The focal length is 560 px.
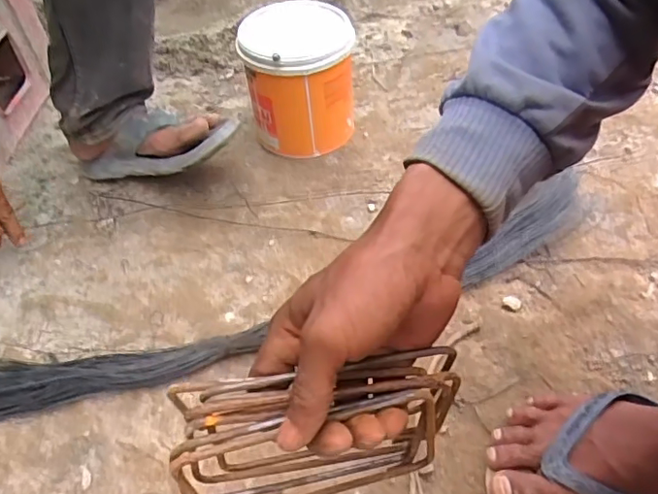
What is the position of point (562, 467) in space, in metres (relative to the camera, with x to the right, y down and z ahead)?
(0.192, 0.181, 0.460)

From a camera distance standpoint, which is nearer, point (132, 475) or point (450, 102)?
point (450, 102)

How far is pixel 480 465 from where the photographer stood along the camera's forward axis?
508 millimetres

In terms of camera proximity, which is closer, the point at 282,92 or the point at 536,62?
the point at 536,62

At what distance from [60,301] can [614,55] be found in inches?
25.08

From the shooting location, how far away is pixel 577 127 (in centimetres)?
31.3

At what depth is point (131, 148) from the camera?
764mm

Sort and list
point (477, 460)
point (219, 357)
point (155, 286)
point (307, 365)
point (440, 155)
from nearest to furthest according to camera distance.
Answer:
point (307, 365), point (440, 155), point (477, 460), point (219, 357), point (155, 286)

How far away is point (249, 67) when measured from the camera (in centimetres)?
75.8

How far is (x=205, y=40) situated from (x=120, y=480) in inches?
31.03

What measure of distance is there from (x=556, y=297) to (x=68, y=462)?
535 mm

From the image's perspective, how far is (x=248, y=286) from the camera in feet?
2.208

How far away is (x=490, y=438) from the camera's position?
0.521 meters

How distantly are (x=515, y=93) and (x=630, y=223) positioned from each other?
48.0 centimetres

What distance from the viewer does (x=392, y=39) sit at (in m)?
1.049

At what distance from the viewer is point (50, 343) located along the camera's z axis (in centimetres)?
65.1

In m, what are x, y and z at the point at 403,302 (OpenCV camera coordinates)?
(0.036, 0.027, 0.270)

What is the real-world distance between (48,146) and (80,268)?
0.303 m

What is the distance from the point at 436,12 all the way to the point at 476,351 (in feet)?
2.661

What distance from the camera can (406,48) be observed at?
40.43 inches

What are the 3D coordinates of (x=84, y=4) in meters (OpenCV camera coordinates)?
(-0.275, -0.273, 0.624)

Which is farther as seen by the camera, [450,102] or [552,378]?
[552,378]

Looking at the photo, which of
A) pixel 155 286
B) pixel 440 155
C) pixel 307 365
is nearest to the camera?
pixel 307 365
